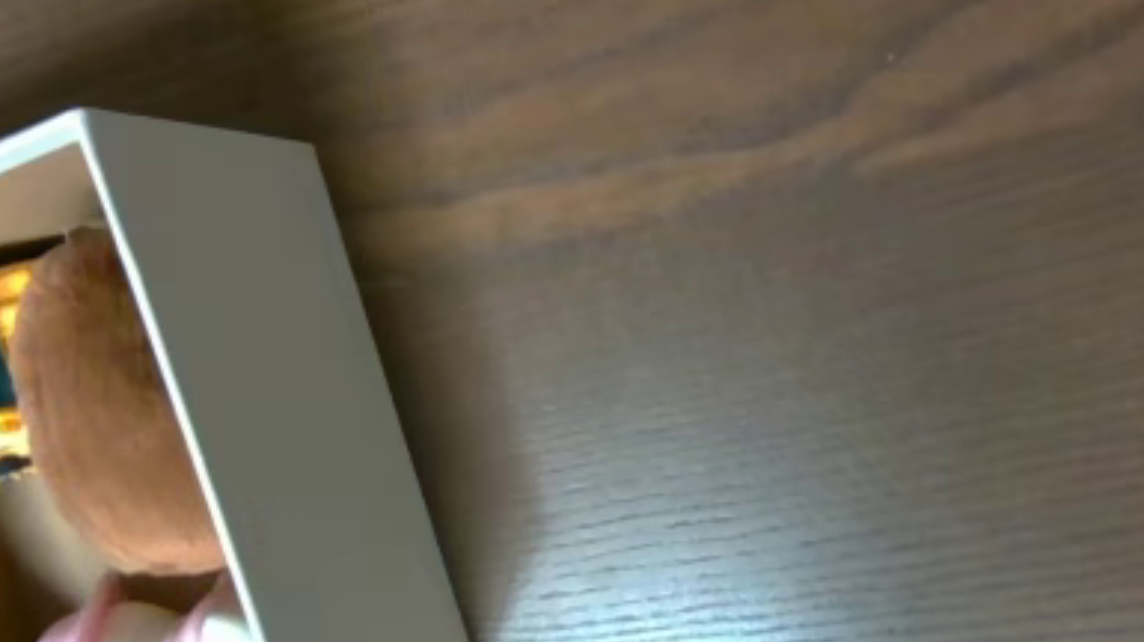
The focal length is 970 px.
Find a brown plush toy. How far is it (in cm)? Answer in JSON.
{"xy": [96, 405], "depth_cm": 25.1}
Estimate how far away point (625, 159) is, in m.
0.28
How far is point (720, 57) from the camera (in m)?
0.27
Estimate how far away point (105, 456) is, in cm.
25.4
